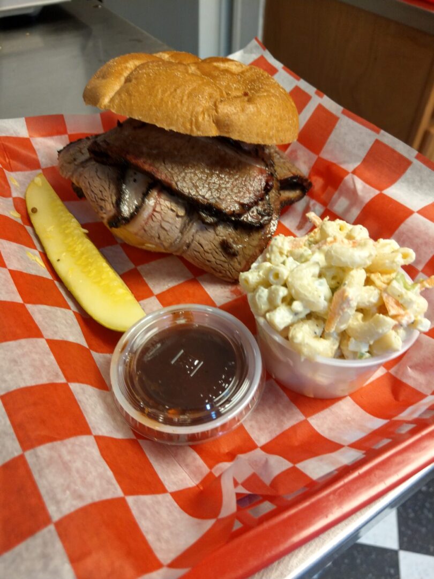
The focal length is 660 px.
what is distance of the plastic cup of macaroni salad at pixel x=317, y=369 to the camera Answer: The plastic cup of macaroni salad at pixel x=317, y=369 sits about 27.8cm away.
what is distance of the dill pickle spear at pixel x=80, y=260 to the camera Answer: The dill pickle spear at pixel x=80, y=260 sits about 33.6cm away.
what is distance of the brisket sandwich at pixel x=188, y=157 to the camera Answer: The brisket sandwich at pixel x=188, y=157 sits about 33.1cm away.
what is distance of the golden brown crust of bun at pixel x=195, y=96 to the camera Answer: The golden brown crust of bun at pixel x=195, y=96 sits about 31.3cm away.
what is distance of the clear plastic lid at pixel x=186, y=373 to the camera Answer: The clear plastic lid at pixel x=186, y=373 sits about 28.3cm away.
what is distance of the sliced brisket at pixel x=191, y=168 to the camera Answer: The sliced brisket at pixel x=191, y=168 sits about 32.9cm away.
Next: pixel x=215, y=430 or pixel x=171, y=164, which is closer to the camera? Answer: pixel x=215, y=430
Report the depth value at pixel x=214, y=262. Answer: Approximately 34.2cm.
